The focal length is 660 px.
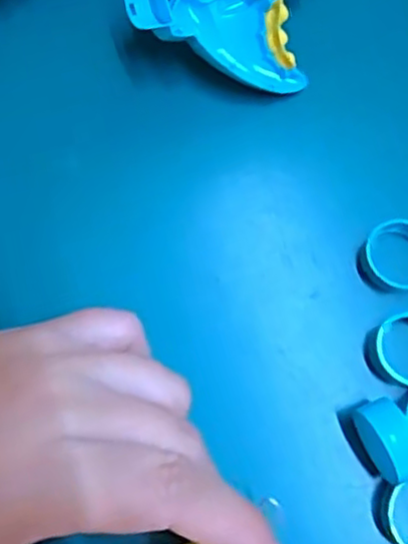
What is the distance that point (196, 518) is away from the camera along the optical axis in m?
0.188

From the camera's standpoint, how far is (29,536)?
183 mm

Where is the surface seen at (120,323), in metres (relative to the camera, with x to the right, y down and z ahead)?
(-0.028, 0.016, 0.230)

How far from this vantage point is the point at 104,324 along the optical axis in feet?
0.751

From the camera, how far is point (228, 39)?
0.270m

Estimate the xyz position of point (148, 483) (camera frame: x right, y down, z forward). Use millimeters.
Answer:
(-15, 55, 187)

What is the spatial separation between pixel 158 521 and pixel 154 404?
0.112ft

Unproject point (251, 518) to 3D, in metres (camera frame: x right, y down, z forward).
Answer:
(0.012, 0.067, 0.199)

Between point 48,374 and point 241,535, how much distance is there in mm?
70

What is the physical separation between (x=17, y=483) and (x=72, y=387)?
30 millimetres

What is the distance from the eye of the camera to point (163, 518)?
0.610 ft

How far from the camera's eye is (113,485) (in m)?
0.185

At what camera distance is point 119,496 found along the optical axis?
0.604 feet

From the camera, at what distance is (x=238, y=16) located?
272mm

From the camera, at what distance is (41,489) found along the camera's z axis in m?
0.182
